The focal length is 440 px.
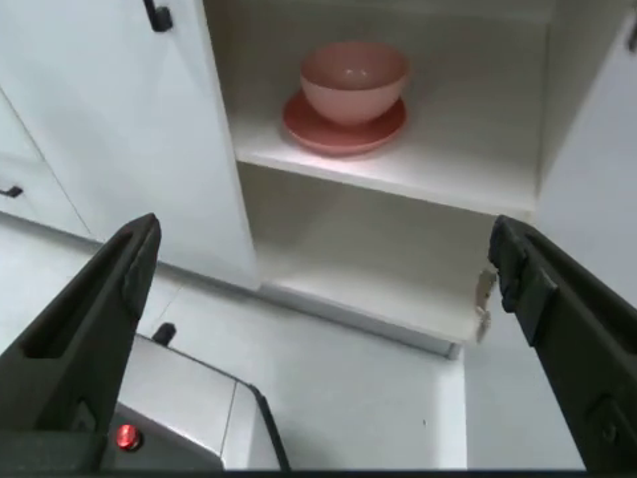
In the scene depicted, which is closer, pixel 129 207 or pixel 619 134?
pixel 619 134

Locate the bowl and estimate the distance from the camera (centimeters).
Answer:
(354, 77), 60.3 centimeters

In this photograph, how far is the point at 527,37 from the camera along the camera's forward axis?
69.6 cm

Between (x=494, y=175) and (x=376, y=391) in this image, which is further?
(x=376, y=391)

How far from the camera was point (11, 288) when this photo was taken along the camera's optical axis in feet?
3.068

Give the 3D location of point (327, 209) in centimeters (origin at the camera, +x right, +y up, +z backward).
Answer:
(1.6, 5.7, -85.1)

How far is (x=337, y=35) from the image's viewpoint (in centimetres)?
74.0

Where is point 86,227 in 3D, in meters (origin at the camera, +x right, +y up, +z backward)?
(-0.461, 0.022, -0.838)

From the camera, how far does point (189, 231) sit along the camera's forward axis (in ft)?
2.333

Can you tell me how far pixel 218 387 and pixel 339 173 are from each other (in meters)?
0.298

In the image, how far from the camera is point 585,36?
44.6 cm

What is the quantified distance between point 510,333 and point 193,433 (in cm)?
38.1

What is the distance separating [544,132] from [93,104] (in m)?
0.576

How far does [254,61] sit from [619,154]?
54.5cm

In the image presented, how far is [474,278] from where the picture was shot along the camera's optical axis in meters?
0.738

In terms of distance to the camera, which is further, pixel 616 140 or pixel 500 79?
pixel 500 79

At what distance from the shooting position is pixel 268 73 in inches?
26.57

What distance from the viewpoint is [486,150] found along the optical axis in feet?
1.753
